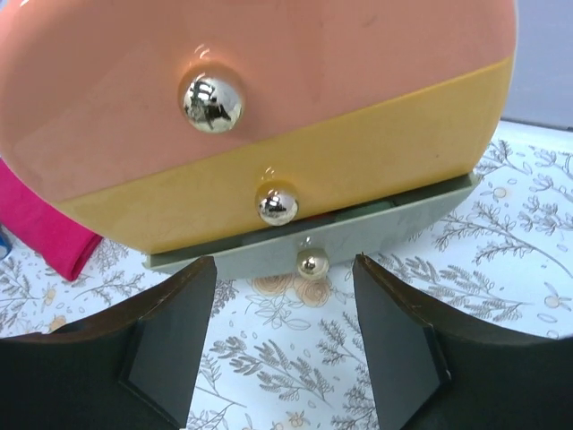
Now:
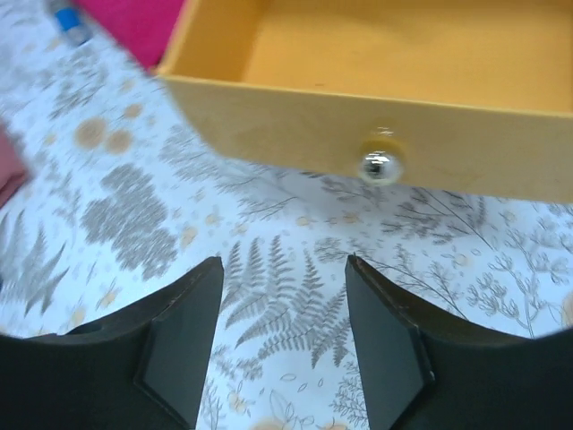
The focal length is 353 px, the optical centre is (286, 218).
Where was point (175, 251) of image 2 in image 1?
out of view
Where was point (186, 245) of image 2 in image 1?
out of view
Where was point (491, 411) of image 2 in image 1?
on the gripper
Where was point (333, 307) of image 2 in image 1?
out of view
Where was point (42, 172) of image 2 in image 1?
out of view
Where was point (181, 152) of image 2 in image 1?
hidden
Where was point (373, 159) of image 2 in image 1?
moved
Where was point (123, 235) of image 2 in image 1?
out of view
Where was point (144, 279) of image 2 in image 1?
out of view
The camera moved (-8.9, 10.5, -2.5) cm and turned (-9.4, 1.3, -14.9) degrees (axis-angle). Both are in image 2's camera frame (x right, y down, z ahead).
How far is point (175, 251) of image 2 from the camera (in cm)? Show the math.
In image 1: out of view, so can't triangulate
Depth by eye ≈ 33.3 cm
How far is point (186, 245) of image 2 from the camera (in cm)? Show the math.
In image 1: out of view, so can't triangulate
Depth by eye ≈ 33.2 cm
